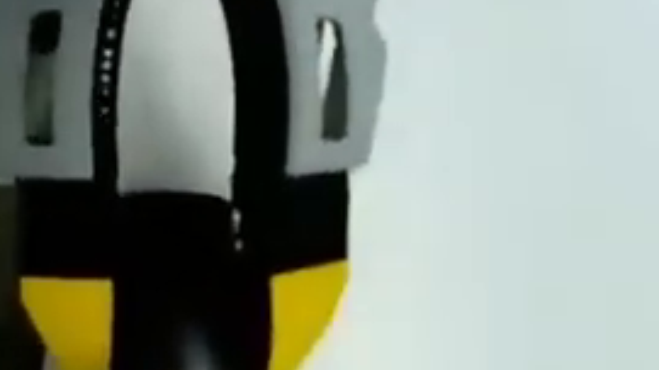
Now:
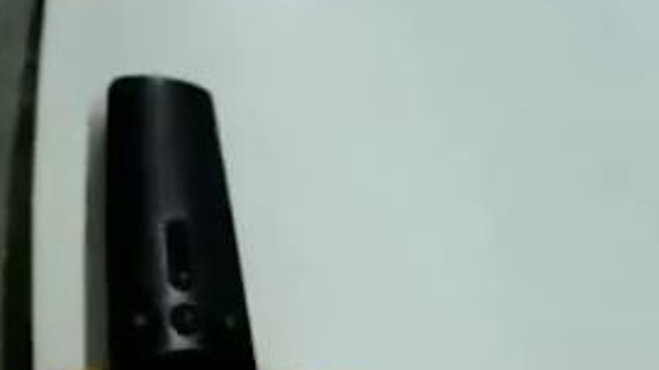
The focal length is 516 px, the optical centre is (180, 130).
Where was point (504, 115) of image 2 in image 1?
[537, 255]
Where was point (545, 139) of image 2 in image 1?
[568, 286]
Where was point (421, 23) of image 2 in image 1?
[482, 127]
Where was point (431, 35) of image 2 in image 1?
[489, 145]
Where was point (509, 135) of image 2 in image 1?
[536, 278]
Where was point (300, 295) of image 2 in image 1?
out of view
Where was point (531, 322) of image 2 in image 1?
out of view
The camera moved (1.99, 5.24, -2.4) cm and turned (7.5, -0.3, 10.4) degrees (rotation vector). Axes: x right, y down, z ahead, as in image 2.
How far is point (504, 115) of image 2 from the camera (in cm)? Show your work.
Same point in image 1: (537, 255)
Lens distortion: too large to triangulate
Depth by eye ≈ 18.9 cm
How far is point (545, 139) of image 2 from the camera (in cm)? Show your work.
Same point in image 1: (568, 286)
Lens distortion: too large to triangulate
Depth by eye ≈ 18.1 cm
